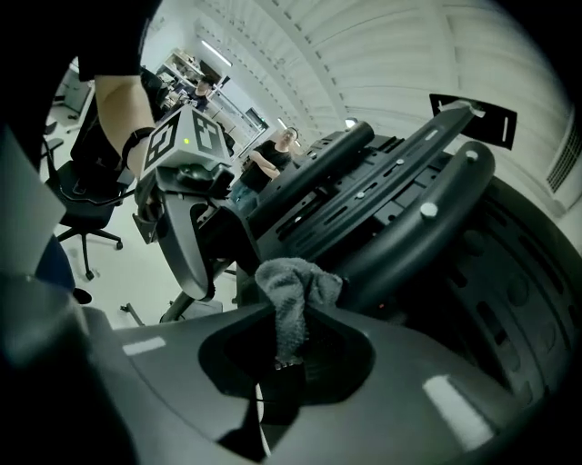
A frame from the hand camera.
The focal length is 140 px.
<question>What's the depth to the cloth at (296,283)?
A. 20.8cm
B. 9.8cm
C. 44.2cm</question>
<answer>B</answer>
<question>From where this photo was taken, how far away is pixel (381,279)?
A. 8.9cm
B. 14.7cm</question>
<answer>A</answer>
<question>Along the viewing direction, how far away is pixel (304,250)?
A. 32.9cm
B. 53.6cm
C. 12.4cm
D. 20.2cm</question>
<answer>D</answer>
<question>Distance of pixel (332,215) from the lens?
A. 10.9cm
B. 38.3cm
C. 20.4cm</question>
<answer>C</answer>
